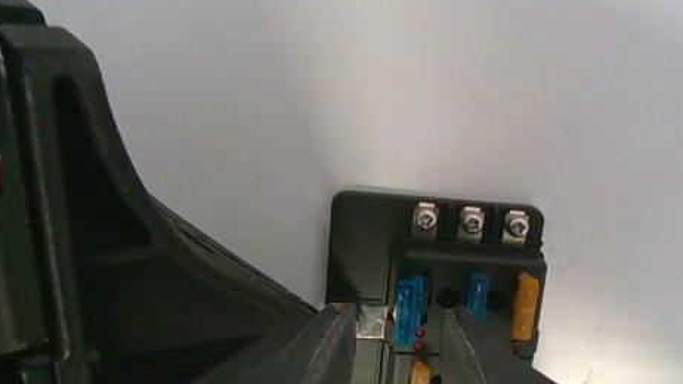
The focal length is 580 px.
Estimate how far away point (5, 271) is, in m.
0.087
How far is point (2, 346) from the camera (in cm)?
8.9
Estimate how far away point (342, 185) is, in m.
0.190
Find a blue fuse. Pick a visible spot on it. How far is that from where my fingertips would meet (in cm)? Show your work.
Where the fingertips would meet: pixel (385, 318), depth ≈ 14.9 cm
Blue fuse: pixel (411, 288), depth ≈ 18.1 cm
Ahead = object depth − fingertip depth = 18.1 − 14.9 = 3.2 cm
Right of the fingertips ≈ 0.7 cm
Down from the fingertips ≈ -0.5 cm
Total distance = √(ahead² + right² + down²) = √(3.2² + 0.7² + (-0.5)²) = 3.3 cm
